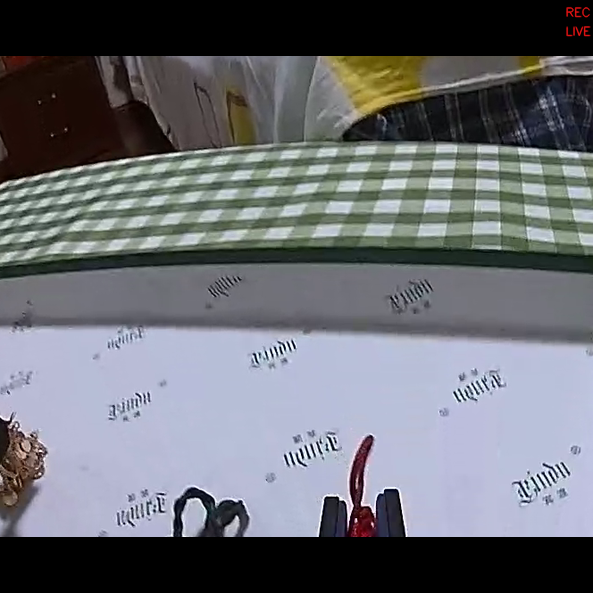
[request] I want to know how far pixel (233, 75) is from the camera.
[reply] Around 23.5 inches.
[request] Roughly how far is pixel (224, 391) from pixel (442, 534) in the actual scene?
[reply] Approximately 3.8 inches.
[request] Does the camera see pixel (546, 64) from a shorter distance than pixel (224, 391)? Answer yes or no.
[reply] No
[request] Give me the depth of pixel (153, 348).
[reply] Roughly 9.0 inches from the viewpoint.
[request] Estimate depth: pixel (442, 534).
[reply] It's about 5.4 inches away.
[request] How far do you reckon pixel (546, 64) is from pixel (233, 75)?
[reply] Around 13.3 inches, point to point.
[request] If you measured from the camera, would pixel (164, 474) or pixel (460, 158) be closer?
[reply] Pixel (164, 474) is the nearer one.
